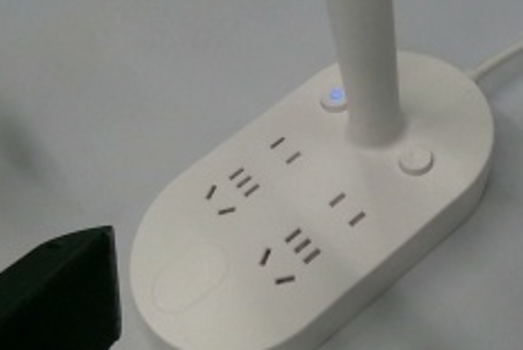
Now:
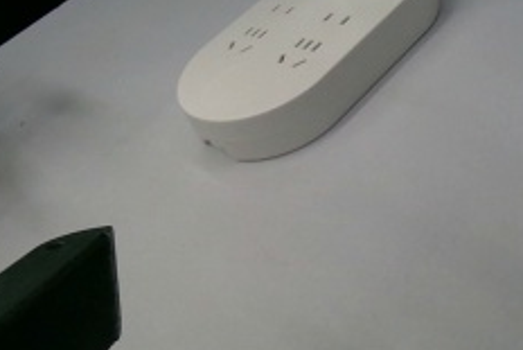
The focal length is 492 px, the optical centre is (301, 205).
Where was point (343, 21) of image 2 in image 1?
[355, 219]
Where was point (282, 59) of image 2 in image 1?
[266, 259]
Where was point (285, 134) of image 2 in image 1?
out of view
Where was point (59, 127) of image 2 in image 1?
[3, 189]
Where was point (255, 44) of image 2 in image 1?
[240, 206]
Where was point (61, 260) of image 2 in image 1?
on the gripper
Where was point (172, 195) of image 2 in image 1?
out of view
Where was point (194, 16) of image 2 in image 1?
[186, 57]
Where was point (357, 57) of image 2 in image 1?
[361, 287]
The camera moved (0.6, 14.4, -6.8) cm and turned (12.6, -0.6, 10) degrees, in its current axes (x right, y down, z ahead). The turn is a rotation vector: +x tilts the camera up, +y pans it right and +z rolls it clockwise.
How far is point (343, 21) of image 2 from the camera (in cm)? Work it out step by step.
In image 1: (355, 219)
Lens distortion: small
With the camera's turn undone = (355, 219) rotated by (-12.6, 0.6, -10) degrees = (373, 319)
Disparity in y = 319 - 21 = 298 px
Pixels from centre = 319 - 205 = 114 px
Depth = (focal length * move down - pixels from centre * move ahead) / disparity = (492 * 14.4 - 114 * (-6.8)) / 298 = (7084.8 - (-775.2)) / 298 = 7860 / 298 = 26.4 cm
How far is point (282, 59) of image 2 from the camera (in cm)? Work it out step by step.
In image 1: (266, 259)
Lens distortion: small
With the camera's turn undone = (266, 259) rotated by (-12.6, 0.6, -10) degrees = (290, 378)
Disparity in y = 378 - 59 = 319 px
Pixels from centre = 378 - 205 = 173 px
Depth = (focal length * move down - pixels from centre * move ahead) / disparity = (492 * 14.4 - 173 * (-6.8)) / 319 = (7084.8 - (-1176.4)) / 319 = 8261.2 / 319 = 25.9 cm
